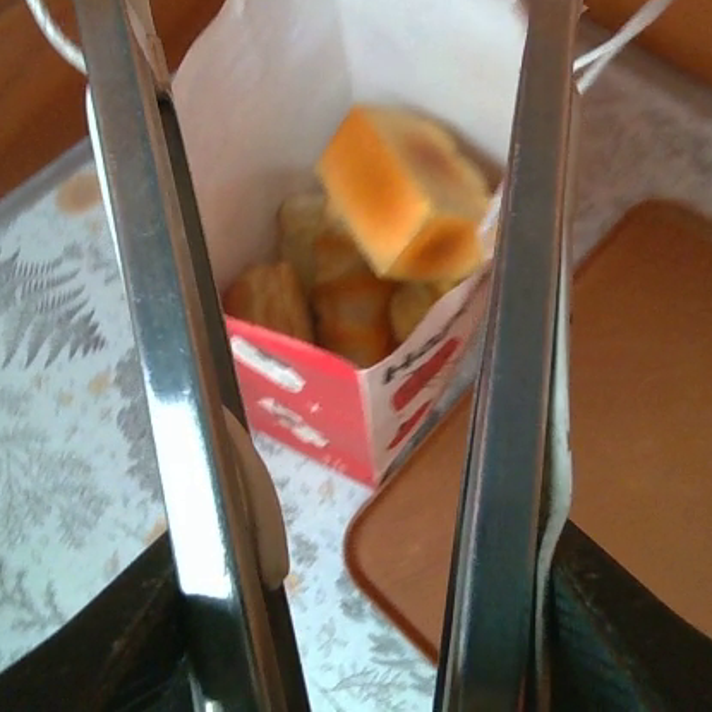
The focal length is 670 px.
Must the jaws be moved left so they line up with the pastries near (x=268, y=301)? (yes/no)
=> Yes.
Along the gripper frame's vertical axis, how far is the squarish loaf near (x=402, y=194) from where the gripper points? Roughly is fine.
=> It's 3 centimetres down in the gripper's frame.
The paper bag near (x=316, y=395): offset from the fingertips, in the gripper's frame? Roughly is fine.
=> You'd move 2 centimetres left, 10 centimetres down and 17 centimetres forward.
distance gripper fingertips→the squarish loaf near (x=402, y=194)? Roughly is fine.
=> 25 centimetres in a straight line.
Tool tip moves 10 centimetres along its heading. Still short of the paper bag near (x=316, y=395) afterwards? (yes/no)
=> Yes.
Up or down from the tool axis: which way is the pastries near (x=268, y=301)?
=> For pointing at the pastries near (x=268, y=301), the required vertical shift in the tool frame is down.
